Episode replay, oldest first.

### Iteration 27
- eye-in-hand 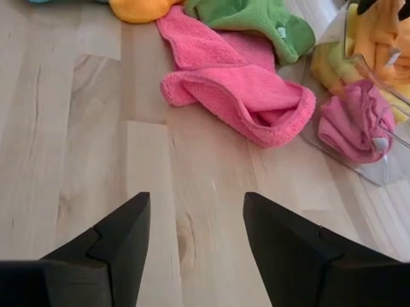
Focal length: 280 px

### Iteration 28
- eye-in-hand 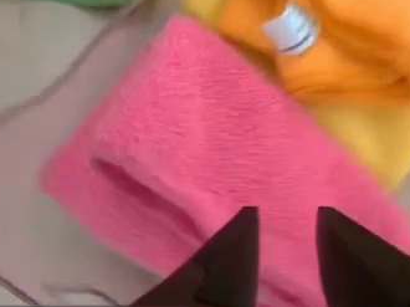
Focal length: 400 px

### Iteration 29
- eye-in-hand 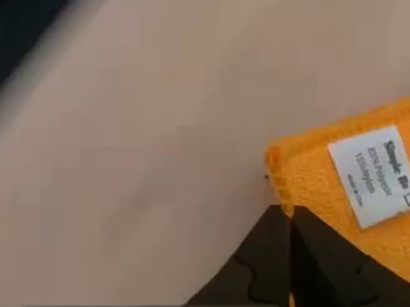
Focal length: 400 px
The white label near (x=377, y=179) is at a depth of 119 millimetres.
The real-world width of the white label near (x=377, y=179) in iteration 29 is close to 21 millimetres.
